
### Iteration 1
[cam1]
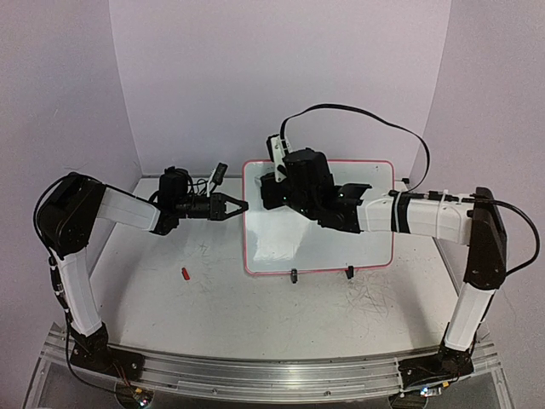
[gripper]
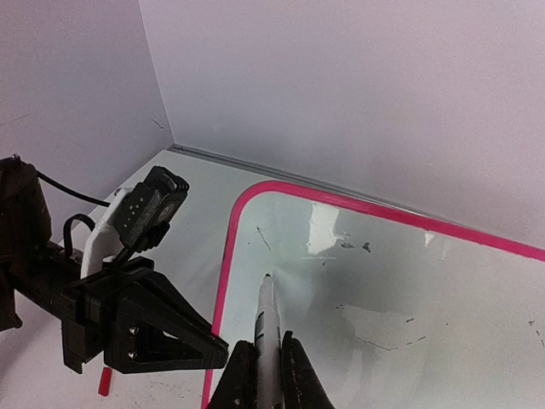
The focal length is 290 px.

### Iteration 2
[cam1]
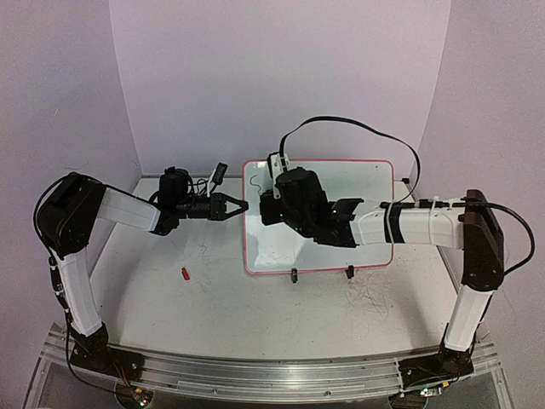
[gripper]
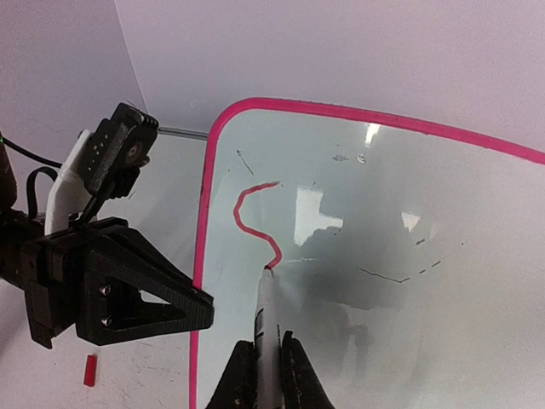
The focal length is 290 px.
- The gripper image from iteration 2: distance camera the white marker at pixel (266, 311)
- 110 mm
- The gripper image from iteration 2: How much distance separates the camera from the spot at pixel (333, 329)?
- 143 mm

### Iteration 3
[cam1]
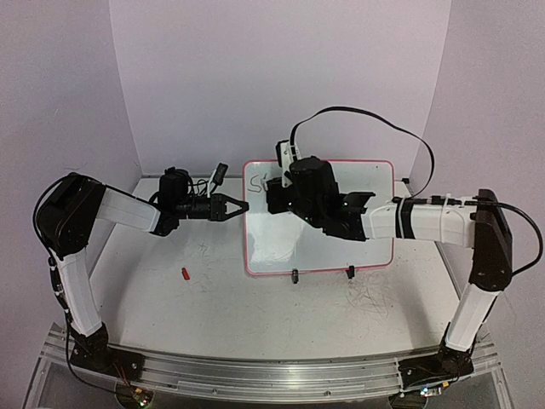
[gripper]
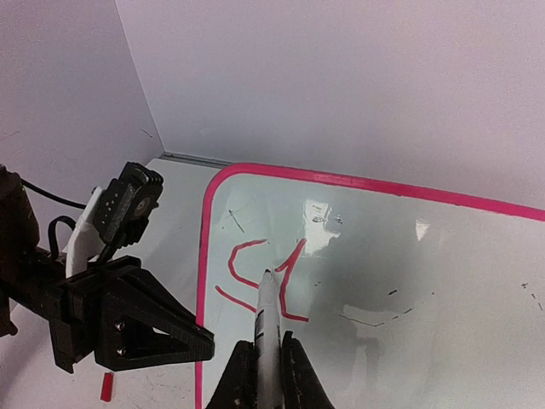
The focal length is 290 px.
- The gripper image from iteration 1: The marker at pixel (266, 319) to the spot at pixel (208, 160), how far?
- 612 mm
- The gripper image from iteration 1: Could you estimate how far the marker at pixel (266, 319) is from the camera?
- 107 mm
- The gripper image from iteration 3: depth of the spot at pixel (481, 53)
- 293 mm
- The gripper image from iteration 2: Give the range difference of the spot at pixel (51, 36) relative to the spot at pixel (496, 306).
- 279 mm
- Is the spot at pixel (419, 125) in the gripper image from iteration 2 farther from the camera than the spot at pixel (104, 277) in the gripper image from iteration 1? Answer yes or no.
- No
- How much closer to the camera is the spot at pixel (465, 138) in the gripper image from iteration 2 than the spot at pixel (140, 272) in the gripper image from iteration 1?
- 89 mm
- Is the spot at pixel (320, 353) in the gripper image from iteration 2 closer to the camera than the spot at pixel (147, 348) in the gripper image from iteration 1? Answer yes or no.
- Yes
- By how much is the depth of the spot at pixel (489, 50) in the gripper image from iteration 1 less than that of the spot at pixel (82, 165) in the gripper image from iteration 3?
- 276 mm
